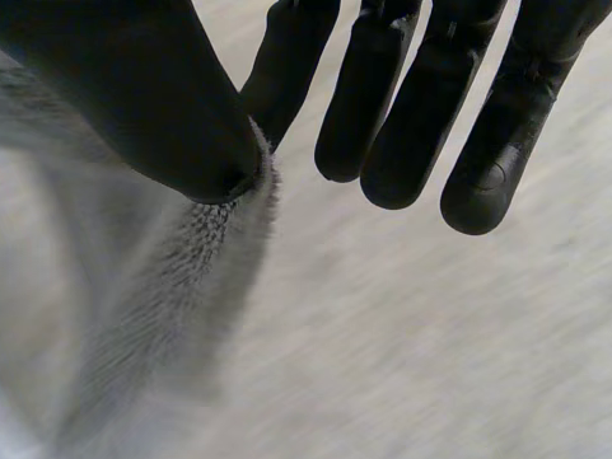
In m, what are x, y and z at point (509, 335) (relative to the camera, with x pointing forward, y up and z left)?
(0.407, -0.087, -0.167)

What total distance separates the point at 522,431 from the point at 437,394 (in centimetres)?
7.7

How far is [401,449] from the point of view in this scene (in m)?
0.406

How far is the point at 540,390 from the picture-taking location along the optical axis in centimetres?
40.7

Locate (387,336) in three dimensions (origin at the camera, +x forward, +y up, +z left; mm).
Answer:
(407, -87, -66)

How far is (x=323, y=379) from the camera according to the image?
0.410 meters

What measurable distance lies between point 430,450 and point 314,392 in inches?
4.14

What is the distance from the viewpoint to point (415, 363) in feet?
1.339

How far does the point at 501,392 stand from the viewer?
40.8 centimetres

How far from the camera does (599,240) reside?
0.402 metres

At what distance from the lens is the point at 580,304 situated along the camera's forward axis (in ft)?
1.325

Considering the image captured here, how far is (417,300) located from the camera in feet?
1.330

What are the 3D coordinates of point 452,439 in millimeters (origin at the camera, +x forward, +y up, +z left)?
(408, -171, -120)

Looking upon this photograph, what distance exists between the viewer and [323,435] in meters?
0.410

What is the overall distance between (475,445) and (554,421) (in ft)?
0.223
